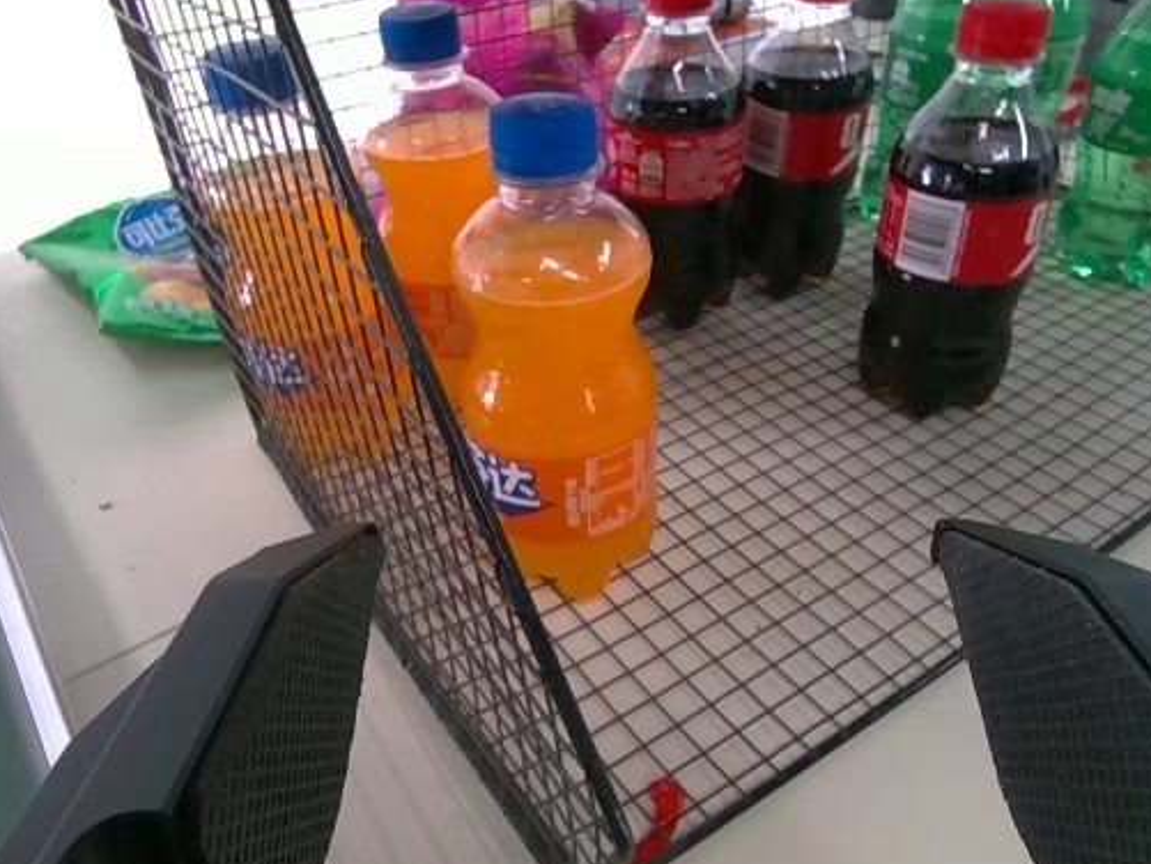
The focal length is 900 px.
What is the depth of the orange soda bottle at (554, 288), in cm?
27.2
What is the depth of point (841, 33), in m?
0.388
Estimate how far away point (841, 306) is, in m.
0.447
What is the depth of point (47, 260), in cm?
50.8
